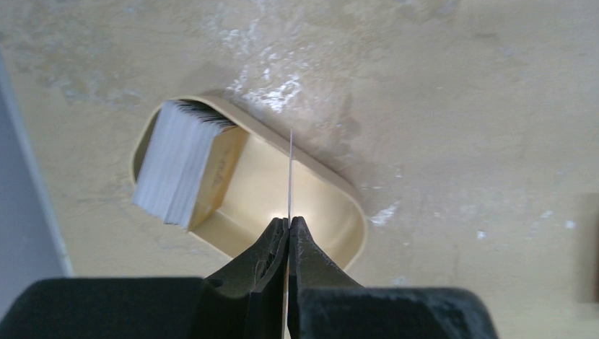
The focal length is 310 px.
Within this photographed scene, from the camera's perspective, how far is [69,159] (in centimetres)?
29.5

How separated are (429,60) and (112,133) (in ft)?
0.908

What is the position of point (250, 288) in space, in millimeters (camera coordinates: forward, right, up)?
(67, -11, -26)

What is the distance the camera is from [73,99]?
0.911 ft

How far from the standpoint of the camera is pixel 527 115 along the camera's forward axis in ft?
0.767

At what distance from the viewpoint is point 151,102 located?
0.883ft

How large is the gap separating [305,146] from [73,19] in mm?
219

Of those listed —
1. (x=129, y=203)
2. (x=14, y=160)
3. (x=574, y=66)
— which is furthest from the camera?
(x=14, y=160)

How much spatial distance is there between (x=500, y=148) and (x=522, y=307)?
0.506 feet

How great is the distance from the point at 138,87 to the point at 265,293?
262 millimetres

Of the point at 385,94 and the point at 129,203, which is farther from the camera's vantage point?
the point at 129,203

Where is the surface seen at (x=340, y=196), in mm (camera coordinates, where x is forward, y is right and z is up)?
(270, 36, -24)

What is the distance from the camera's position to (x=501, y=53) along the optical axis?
22.5 cm

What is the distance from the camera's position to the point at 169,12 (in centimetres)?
24.9

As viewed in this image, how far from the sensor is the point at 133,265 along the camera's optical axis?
0.320 meters

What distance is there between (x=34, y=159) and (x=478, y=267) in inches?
16.86

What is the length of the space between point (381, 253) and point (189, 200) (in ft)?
0.567

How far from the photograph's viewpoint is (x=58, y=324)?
30mm

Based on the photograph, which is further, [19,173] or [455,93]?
[19,173]

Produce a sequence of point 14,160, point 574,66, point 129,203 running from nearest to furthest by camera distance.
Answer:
point 574,66
point 129,203
point 14,160

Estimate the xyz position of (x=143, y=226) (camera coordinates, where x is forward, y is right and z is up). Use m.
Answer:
(0.305, -0.152, -0.056)

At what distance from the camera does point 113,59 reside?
0.264m

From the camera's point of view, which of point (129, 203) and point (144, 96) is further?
point (129, 203)
